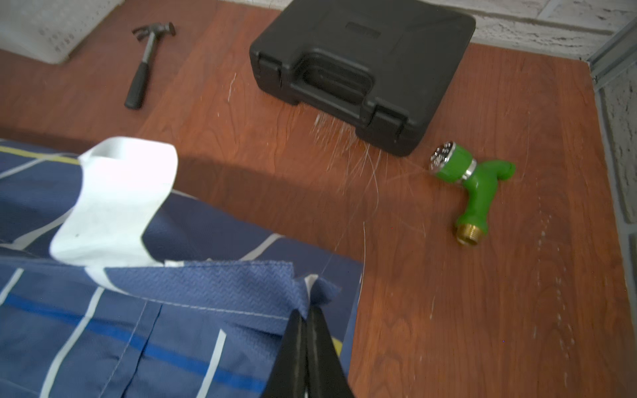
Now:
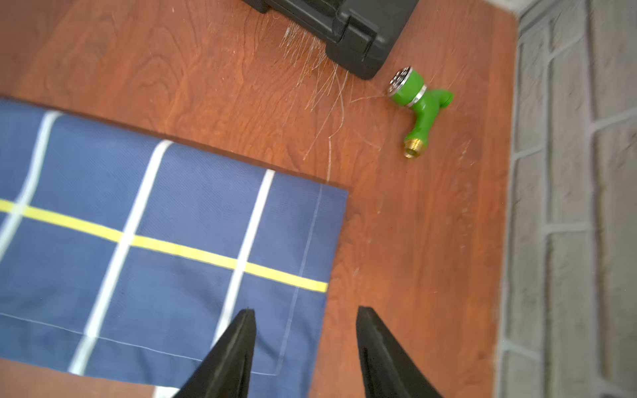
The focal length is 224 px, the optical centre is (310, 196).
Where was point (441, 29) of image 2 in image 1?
[487, 92]
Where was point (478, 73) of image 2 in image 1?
[545, 133]
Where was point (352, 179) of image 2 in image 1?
[393, 273]
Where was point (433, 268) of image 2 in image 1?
out of view
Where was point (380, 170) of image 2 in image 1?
[427, 260]
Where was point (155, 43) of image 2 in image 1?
[202, 144]
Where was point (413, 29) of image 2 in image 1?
[454, 97]
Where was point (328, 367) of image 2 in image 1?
out of view
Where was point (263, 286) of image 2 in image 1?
out of view
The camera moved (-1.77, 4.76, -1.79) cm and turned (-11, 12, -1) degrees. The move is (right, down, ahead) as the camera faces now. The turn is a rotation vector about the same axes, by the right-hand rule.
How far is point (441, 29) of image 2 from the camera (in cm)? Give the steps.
Same point in image 1: (487, 92)
Lens distortion: small, but non-square pixels can throw off triangulation
Estimated depth ≈ 35.4 cm
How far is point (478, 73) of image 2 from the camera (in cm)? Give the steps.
Same point in image 1: (545, 133)
Lens distortion: small, but non-square pixels can throw off triangulation
Estimated depth ≈ 35.2 cm
